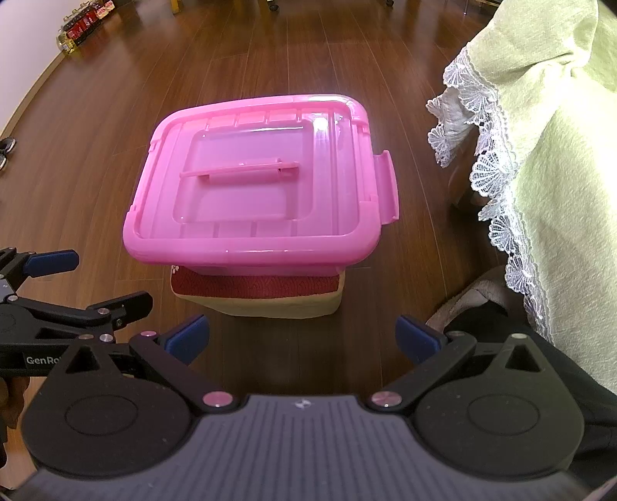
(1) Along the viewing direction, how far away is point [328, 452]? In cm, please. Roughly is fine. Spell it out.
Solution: Four centimetres.
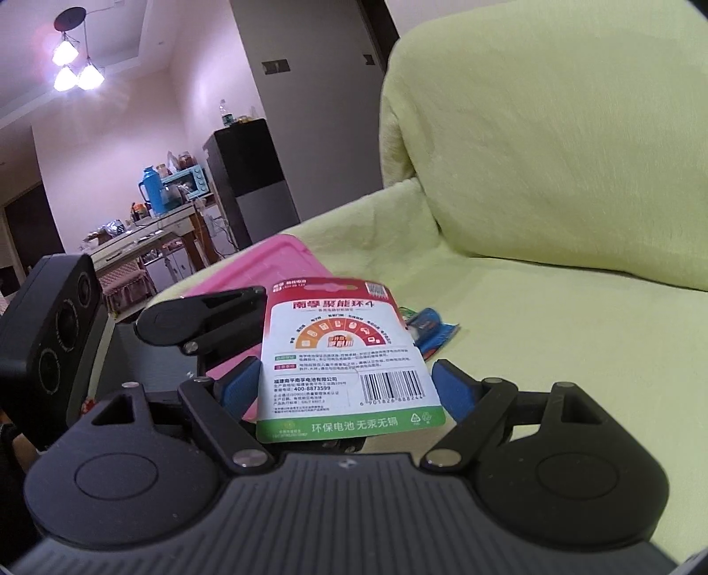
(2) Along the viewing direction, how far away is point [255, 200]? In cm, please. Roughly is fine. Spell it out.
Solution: One hundred sixty-four centimetres.
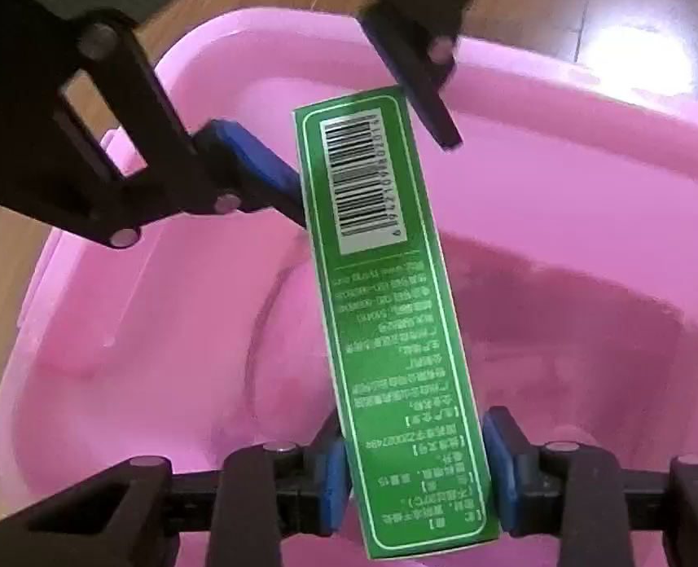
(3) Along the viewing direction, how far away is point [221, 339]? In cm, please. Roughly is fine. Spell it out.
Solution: Twenty-five centimetres.
